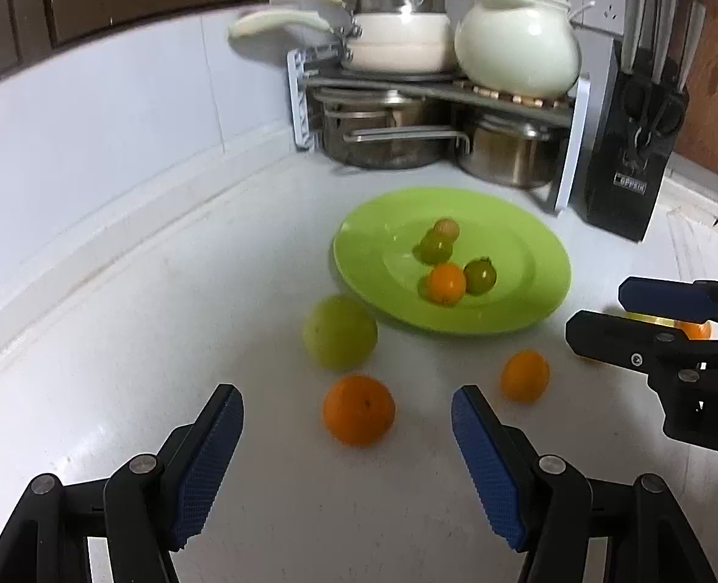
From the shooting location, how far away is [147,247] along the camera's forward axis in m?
0.384

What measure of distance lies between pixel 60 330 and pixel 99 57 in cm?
28.7

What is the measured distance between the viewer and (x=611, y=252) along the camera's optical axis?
35.2 centimetres

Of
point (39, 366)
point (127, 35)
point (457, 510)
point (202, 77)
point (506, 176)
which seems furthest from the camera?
point (506, 176)

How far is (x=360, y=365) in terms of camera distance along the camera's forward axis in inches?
10.13

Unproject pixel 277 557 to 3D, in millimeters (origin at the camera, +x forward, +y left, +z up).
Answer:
(159, 42, -141)

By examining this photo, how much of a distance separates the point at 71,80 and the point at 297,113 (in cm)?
32.9

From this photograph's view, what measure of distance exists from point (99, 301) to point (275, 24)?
0.386 m

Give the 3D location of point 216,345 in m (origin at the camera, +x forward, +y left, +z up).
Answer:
(0.275, 0.110, -0.042)

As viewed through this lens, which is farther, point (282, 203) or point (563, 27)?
point (282, 203)

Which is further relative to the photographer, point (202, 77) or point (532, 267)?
point (202, 77)

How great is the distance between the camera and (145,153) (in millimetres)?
367

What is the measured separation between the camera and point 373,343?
0.805 ft

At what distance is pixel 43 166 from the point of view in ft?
0.862

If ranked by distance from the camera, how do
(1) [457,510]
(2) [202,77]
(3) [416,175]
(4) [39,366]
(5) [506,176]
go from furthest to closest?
(3) [416,175]
(5) [506,176]
(2) [202,77]
(4) [39,366]
(1) [457,510]

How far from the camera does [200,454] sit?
0.252 ft

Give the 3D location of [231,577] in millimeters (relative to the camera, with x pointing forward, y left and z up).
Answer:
(148, 66, -152)

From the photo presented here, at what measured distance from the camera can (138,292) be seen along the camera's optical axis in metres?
0.324

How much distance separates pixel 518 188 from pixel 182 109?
17.45 inches

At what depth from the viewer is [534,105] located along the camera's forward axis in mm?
346

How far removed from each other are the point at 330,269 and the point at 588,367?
23.6 centimetres

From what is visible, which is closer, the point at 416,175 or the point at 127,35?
the point at 127,35

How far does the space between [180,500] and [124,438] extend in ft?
0.658
